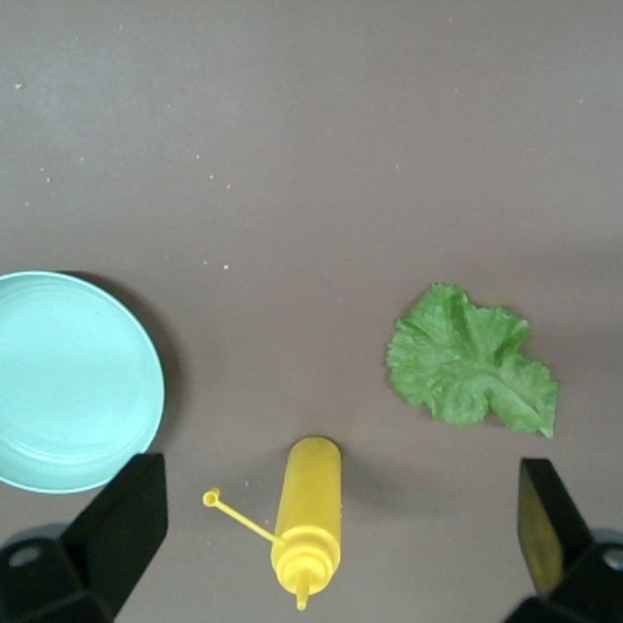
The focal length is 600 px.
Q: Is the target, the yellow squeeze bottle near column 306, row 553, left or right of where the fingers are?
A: Left.
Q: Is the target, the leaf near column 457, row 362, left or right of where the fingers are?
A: Right.
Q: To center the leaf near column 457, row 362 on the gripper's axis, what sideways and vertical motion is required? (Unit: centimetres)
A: Right: 7.5 centimetres, then down: 7.7 centimetres.
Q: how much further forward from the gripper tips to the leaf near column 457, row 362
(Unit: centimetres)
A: 35.2 centimetres.
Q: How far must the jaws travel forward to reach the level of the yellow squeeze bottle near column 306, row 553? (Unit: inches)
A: 8.6 inches.
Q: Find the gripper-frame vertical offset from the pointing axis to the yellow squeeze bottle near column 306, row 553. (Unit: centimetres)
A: Down: 16.8 centimetres.
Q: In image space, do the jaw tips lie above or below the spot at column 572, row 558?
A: Above.
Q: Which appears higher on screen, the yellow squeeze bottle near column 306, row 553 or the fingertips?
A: The fingertips.
